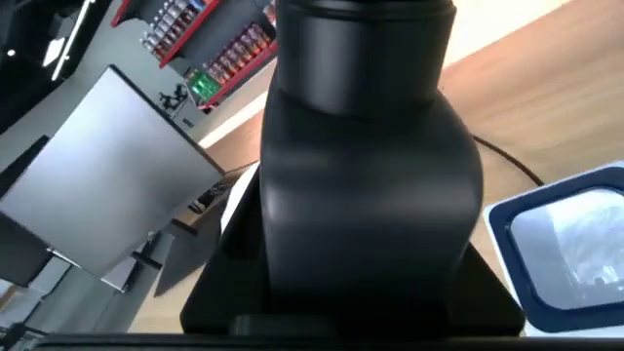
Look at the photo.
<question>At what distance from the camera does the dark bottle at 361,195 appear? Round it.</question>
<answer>That's 2 inches.</answer>
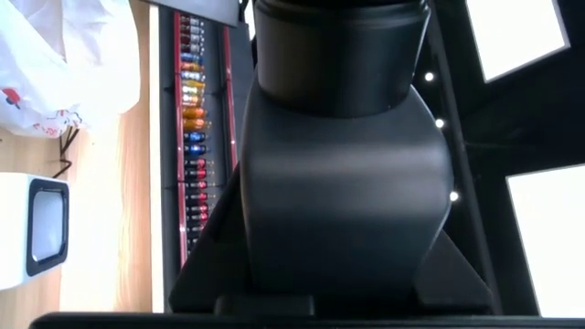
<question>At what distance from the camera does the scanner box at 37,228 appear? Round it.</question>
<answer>That's 11 inches.</answer>
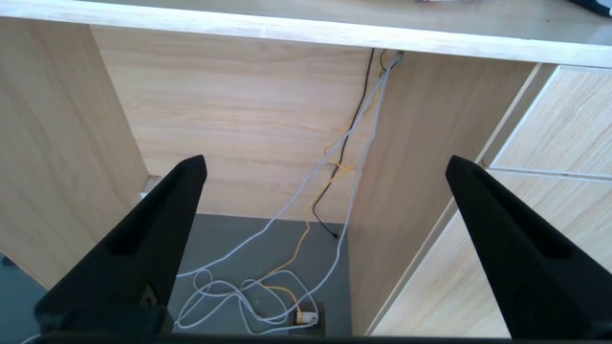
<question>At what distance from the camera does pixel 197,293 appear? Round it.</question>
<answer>That's 44 inches.</answer>
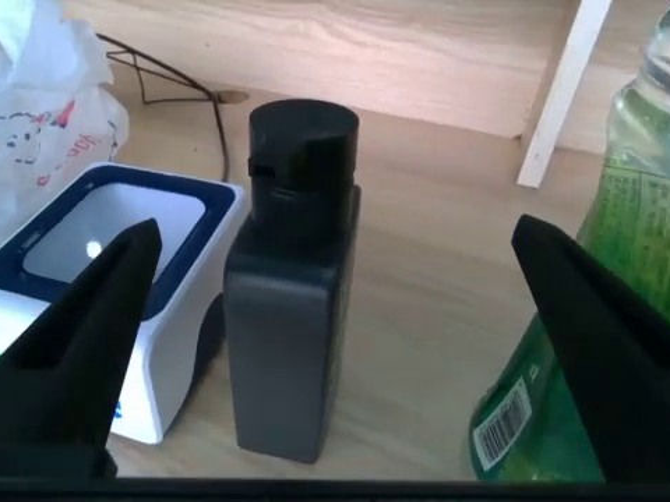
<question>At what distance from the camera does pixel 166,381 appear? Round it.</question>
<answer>That's 7 inches.</answer>
